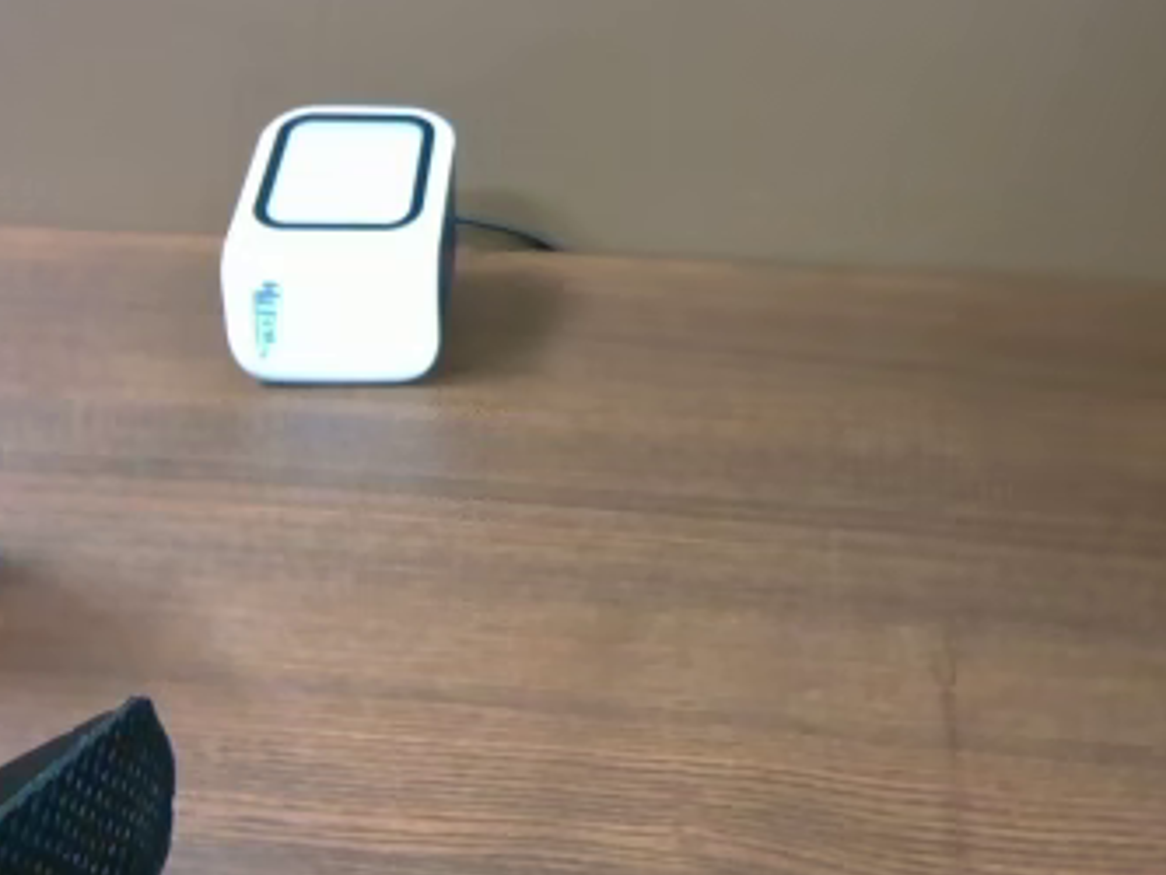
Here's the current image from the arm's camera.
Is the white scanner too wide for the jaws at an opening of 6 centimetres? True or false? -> True
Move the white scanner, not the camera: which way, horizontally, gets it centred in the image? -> Right
